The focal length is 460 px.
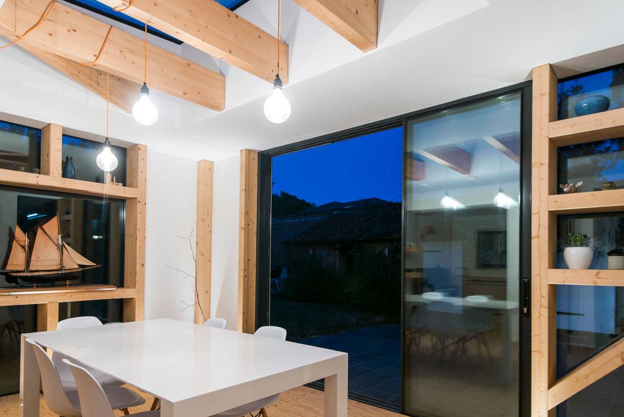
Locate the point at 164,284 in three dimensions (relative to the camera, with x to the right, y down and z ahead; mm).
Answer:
(-1736, 890, 5382)

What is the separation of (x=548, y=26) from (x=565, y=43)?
0.27m

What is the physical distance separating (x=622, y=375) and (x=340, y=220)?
8.52 ft

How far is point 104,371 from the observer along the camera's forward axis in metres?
2.13

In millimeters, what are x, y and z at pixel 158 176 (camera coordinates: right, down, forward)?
(-1813, -380, 5389)

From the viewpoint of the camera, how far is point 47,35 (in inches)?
116

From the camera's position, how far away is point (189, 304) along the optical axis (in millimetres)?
5612

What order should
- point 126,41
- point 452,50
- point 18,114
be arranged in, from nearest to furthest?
point 452,50 < point 126,41 < point 18,114

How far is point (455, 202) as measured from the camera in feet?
11.8

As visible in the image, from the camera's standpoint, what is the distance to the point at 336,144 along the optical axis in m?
4.71

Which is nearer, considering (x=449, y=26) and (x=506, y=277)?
(x=449, y=26)

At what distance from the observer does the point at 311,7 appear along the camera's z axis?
2.45 metres

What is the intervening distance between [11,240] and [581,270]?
472 centimetres

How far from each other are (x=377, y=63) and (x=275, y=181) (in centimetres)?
261

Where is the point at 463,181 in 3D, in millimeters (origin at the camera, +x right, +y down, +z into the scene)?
(1181, -209, 3544)

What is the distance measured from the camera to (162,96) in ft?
14.6

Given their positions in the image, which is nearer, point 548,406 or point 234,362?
point 234,362

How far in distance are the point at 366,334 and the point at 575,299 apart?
6.21 feet

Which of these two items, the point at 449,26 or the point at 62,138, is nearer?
the point at 449,26

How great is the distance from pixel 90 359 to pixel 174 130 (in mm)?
2787

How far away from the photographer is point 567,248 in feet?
9.46

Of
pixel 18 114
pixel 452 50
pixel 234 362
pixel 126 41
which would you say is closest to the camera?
pixel 234 362

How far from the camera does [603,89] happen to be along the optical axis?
297 centimetres
